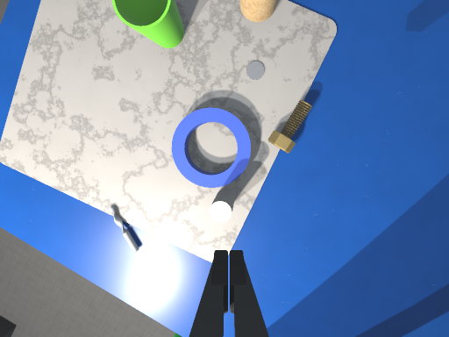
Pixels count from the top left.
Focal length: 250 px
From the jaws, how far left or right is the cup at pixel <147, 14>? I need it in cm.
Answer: 10.8cm to the left.
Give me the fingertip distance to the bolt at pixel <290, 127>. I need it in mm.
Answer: Approx. 249mm.
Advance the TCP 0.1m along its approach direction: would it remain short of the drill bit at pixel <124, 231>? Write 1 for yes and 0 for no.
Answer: 1
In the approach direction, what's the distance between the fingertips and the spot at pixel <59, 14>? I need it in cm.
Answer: Approx. 28.5cm.
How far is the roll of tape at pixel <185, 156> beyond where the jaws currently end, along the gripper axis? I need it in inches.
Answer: Approx. 9.3in.
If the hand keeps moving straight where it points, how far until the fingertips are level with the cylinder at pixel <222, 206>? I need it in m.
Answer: Approx. 0.179m.
